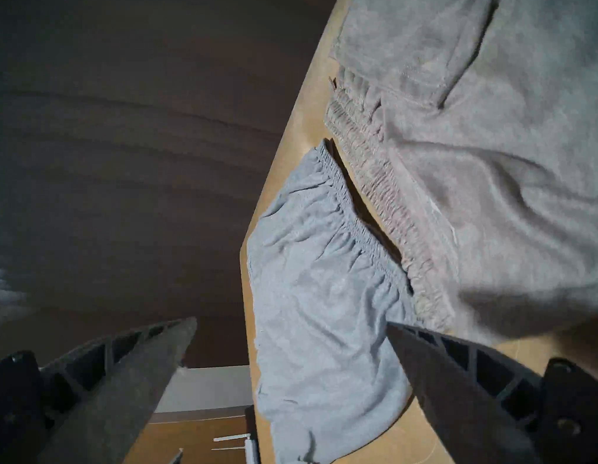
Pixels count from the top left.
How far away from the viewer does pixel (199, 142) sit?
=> 109.6 cm
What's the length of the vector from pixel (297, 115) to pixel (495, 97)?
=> 37.9 cm
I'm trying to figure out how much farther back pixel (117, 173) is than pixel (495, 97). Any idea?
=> 97.6 cm
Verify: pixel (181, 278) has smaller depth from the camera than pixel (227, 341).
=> yep
